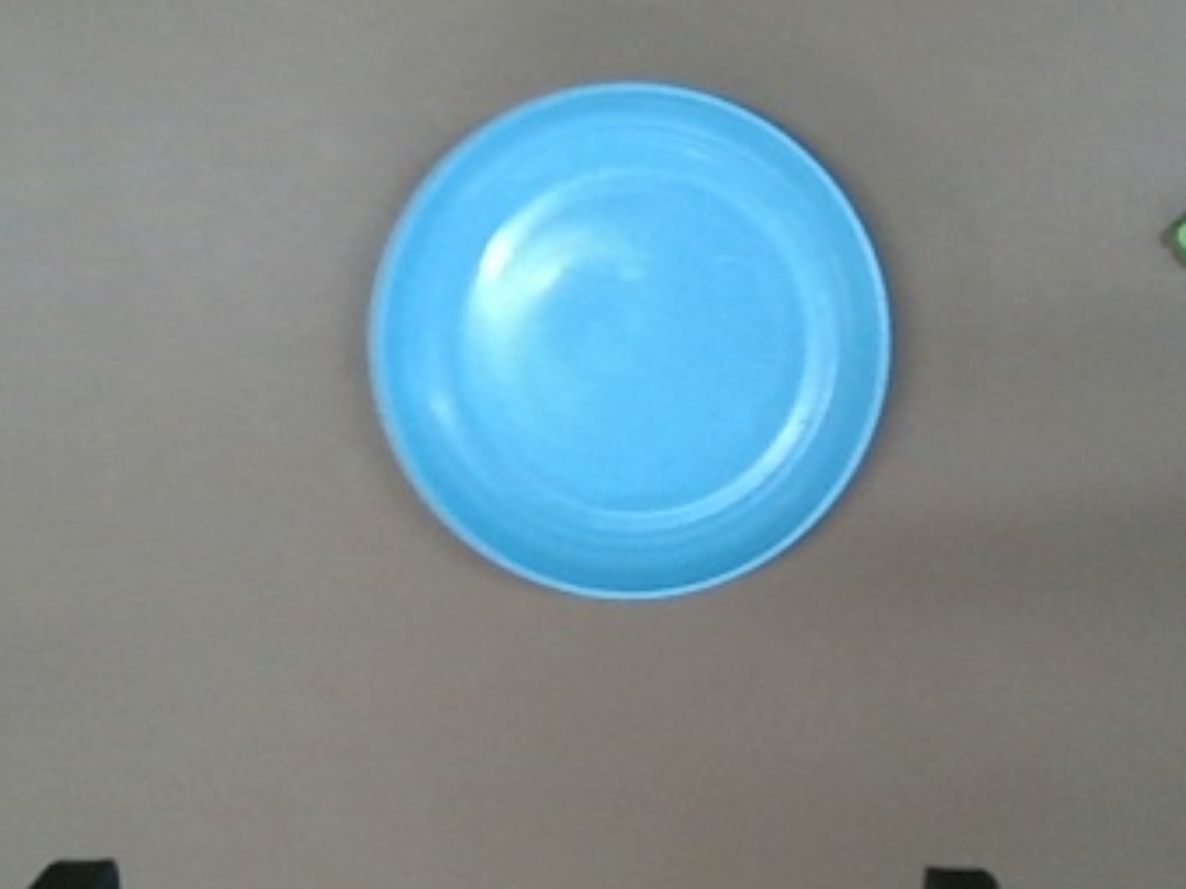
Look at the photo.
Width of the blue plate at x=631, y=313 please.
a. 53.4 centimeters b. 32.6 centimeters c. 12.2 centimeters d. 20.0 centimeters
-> d. 20.0 centimeters
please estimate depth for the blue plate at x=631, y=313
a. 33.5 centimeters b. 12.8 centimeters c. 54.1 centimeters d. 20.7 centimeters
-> c. 54.1 centimeters
